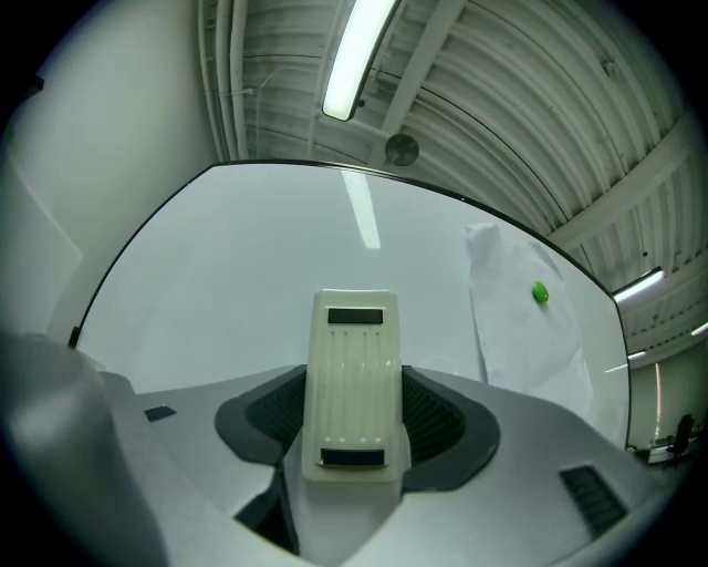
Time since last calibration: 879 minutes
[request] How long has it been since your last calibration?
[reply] It has been 879 minutes since the last calibration.
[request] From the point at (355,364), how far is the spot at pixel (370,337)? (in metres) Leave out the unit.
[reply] 0.017
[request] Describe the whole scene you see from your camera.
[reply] A large glossy whiteboard fills the middle of the view, with a white sheet and a small round green item on its right side. In front of it are grey and black gripper parts and a pale cream ribbed piece with two dark strips. Above is a corrugated ceiling with bright lights.
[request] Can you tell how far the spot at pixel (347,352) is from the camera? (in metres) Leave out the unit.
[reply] 0.084
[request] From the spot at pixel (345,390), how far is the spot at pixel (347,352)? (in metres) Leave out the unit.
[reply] 0.019
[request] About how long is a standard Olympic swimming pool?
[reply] 50 metres
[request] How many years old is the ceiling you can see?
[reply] Can't tell from a photo.
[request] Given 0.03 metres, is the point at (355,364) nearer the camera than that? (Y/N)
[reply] N.
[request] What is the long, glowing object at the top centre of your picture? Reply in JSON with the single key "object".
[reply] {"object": "ceiling light"}
